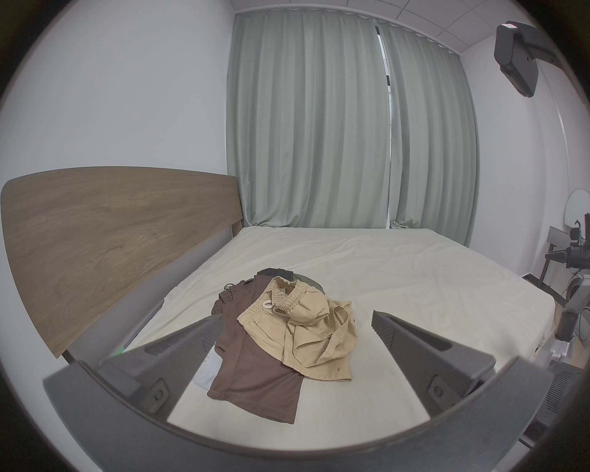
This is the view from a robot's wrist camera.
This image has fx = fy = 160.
Q: Give the depth of point x=354, y=113 relative to the camera.
A: around 1.169 m
Q: Is point x=234, y=249 less than 1.7 m out from the lens?
A: yes
Q: Can you tell how far point x=285, y=360 is from the camera?
A: around 0.274 m
